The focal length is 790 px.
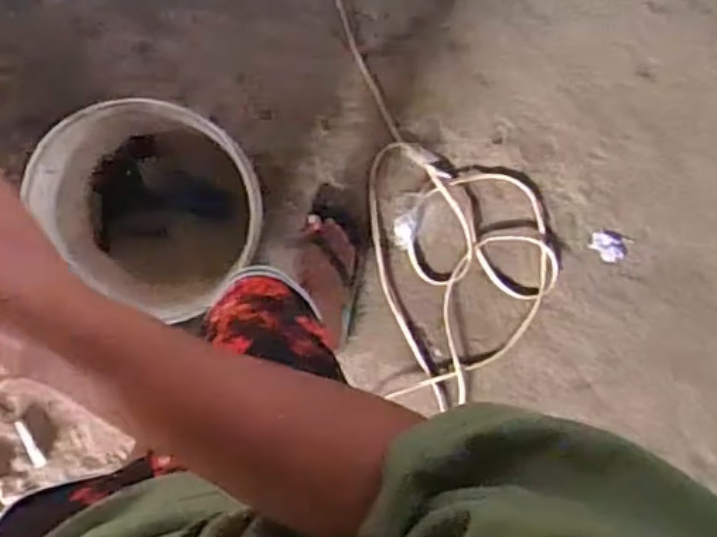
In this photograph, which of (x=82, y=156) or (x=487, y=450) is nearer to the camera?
(x=487, y=450)

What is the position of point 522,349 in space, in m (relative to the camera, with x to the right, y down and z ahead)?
(0.284, 0.141, 1.363)

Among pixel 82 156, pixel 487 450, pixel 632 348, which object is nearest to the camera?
pixel 487 450

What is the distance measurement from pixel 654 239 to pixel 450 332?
1.222 feet

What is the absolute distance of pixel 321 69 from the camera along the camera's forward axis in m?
1.338

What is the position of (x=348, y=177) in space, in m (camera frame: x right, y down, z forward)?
(-0.017, -0.154, 1.334)

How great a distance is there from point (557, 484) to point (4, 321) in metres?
0.268

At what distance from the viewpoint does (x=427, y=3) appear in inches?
53.07

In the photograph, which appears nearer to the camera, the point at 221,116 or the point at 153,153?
the point at 153,153

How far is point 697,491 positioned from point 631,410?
3.702 feet

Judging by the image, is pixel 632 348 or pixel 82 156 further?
pixel 632 348

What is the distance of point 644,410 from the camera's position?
137.9 cm

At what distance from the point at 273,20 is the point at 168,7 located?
17.7 centimetres

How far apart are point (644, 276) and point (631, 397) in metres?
0.222

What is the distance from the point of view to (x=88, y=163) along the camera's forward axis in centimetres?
118.7

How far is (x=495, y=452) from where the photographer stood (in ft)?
1.277

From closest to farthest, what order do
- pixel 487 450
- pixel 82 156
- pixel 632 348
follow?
1. pixel 487 450
2. pixel 82 156
3. pixel 632 348

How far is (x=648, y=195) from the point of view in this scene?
1.292 m

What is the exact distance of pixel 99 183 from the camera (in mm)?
1213

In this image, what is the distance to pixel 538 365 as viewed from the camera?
1401 millimetres

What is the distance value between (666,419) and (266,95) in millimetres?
884

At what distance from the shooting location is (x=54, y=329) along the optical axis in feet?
1.180

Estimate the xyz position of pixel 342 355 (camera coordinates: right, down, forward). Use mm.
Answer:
(-26, 145, 1316)
